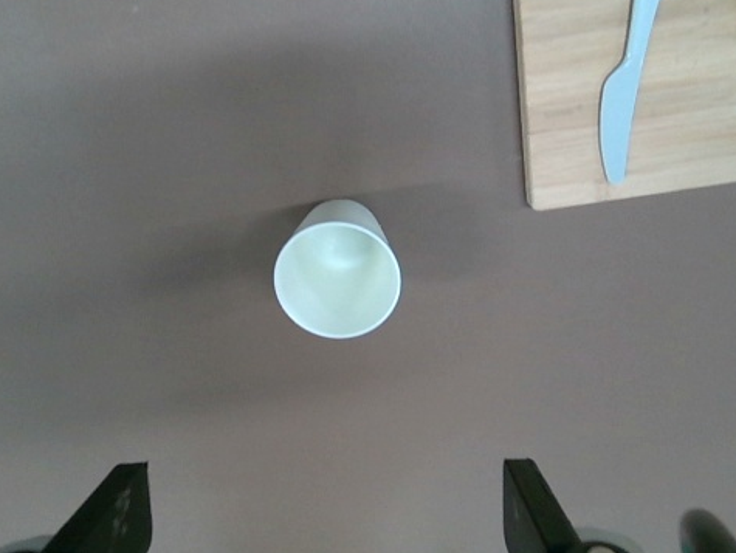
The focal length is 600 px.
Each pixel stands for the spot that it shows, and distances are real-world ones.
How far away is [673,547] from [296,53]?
549 millimetres

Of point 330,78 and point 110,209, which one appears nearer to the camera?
point 330,78

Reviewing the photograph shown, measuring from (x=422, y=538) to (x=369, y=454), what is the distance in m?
0.108

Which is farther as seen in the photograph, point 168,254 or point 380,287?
point 168,254

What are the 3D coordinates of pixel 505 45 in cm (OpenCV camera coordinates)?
(9.0, -15.0, 38.3)

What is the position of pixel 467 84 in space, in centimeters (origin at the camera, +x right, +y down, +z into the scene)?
(6.6, -12.8, 39.3)

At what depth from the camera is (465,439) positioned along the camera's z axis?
51.0 cm

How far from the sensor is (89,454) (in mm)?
510

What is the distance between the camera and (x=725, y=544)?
110mm

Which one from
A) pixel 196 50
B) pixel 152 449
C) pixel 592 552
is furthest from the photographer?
pixel 152 449

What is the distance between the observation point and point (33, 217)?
1.392ft

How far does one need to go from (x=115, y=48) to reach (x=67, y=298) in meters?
0.189

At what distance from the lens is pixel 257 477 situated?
523 mm

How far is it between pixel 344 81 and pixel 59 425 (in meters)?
0.364

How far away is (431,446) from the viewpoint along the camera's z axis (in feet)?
1.682

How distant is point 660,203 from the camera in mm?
428

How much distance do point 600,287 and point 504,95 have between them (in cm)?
16.6

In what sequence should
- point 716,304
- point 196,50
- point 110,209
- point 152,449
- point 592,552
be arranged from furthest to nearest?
point 152,449, point 716,304, point 110,209, point 196,50, point 592,552

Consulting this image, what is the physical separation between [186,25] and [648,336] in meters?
0.408

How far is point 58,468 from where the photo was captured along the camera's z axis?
515mm

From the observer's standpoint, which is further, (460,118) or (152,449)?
(152,449)

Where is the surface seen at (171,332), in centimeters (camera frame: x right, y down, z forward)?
(-15.2, 4.3, 46.4)

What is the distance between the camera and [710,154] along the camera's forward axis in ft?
1.316
